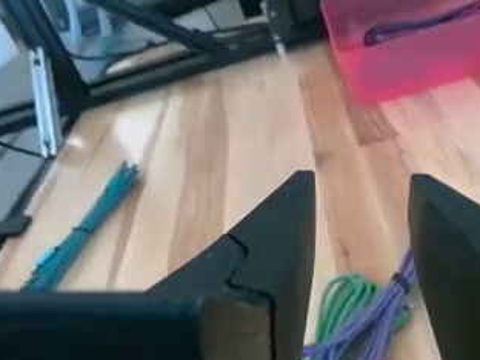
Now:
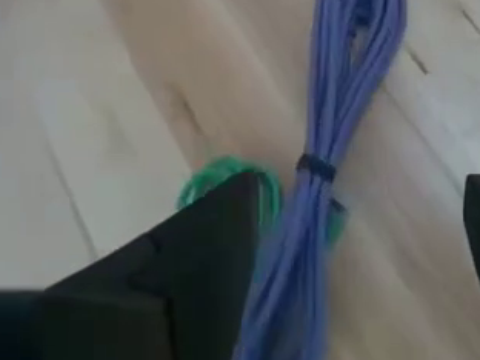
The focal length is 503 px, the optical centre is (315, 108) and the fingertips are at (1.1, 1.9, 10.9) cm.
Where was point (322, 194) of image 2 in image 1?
[398, 294]
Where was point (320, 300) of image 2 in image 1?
[381, 345]
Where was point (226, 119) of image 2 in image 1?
[366, 260]
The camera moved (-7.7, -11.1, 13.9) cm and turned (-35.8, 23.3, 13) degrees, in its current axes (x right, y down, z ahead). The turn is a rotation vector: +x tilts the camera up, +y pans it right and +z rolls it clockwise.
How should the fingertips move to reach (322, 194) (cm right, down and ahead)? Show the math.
Match in image 1: (398, 294)
Lens distortion: small
With the camera's turn undone = (398, 294) rotated by (35.8, -23.3, -13) degrees = (188, -32)
Parallax in y = -32 − 194 = -226 px
Pixels from centre = -32 − 108 = -140 px
Depth = (focal length × move down − pixels from centre × move ahead) ÷ parallax = (503 × (-11.1) − (-140) × 13.9) ÷ (-226) = (-5583.3 − (-1946)) ÷ (-226) = -3637.3 ÷ (-226) = 16.1 cm
Right of the camera = (x − centre x) × depth ÷ focal length = (322 − 315) × 16.1 ÷ 503 = 0.2 cm
Down from the camera = (y − centre y) × depth ÷ focal length = (194 − 108) × 16.1 ÷ 503 = 2.8 cm
Offset = (right, down, depth) − fingertips = (0.2, 2.8, 16.1) − (1.1, 1.9, 10.9) = (-0.9, 0.9, 5.2) cm
If I closed now, would that point be between the fingertips? no
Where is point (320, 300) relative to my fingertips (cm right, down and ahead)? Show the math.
Match in image 1: (381, 345)
Lens distortion: small
With the camera's turn undone = (381, 345) rotated by (35.8, -23.3, -13) degrees = (184, 18)
Parallax in y = 18 − 300 = -282 px
Pixels from centre = 18 − 108 = -90 px
Depth = (focal length × move down − pixels from centre × move ahead) ÷ parallax = (503 × (-11.1) − (-90) × 13.9) ÷ (-282) = (-5583.3 − (-1251)) ÷ (-282) = -4332.3 ÷ (-282) = 15.4 cm
Right of the camera = (x − centre x) × depth ÷ focal length = (320 − 315) × 15.4 ÷ 503 = 0.2 cm
Down from the camera = (y − centre y) × depth ÷ focal length = (300 − 108) × 15.4 ÷ 503 = 5.9 cm
Offset = (right, down, depth) − fingertips = (0.2, 5.9, 15.4) − (1.1, 1.9, 10.9) = (-0.9, 4.0, 4.5) cm
If I closed now, would that point be between the fingertips? no
